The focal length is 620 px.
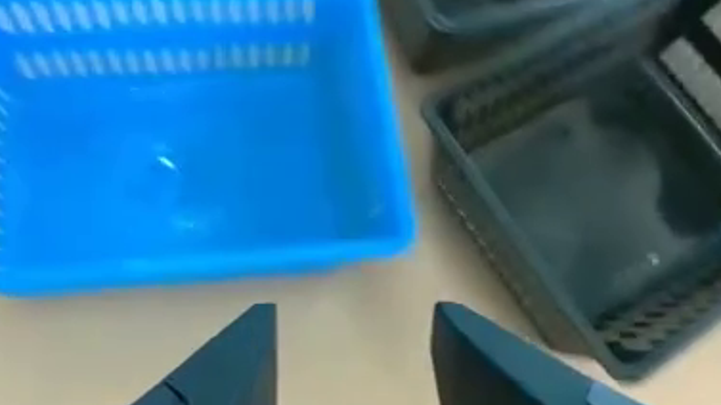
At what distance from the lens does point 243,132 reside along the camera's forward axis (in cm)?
25.2

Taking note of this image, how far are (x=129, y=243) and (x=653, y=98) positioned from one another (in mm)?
236

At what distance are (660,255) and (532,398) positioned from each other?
21.6cm

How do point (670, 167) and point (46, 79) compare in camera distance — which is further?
point (670, 167)

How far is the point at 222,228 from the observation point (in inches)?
9.23

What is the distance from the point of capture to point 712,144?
0.287 meters

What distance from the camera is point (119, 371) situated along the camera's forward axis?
0.690 feet

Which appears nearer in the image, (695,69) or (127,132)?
(127,132)

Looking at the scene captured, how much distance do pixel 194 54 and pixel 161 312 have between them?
10.1 cm

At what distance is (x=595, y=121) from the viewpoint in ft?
0.927

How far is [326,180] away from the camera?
250 mm

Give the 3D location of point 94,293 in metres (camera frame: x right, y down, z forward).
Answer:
(-0.098, 0.033, 0.220)

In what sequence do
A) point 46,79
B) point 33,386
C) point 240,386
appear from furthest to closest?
point 46,79, point 33,386, point 240,386

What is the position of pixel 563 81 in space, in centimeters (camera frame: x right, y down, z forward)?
(8.4, -5.0, 26.8)

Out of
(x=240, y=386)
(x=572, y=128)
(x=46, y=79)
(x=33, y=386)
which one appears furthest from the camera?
(x=572, y=128)

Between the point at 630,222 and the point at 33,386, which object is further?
the point at 630,222

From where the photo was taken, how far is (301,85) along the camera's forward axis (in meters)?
0.264

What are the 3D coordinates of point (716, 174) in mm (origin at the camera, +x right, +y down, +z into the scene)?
(154, -12, 282)

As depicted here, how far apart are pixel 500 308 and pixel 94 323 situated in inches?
5.99

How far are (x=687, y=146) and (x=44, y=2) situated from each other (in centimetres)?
26.7

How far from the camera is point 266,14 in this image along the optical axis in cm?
23.3

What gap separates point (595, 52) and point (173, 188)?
17.9cm

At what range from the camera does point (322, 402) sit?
218 millimetres
